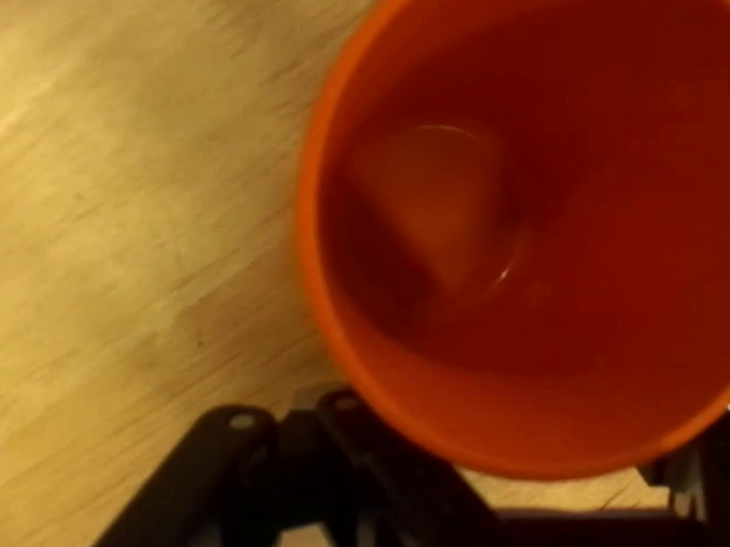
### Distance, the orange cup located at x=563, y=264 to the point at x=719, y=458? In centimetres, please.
6.8 centimetres

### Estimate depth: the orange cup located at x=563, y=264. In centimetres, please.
15.8 centimetres

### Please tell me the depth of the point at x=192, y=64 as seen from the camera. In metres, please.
0.165 metres

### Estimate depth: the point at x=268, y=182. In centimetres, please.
17.0 centimetres

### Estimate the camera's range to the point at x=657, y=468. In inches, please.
5.3 inches

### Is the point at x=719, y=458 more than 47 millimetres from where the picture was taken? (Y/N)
Y

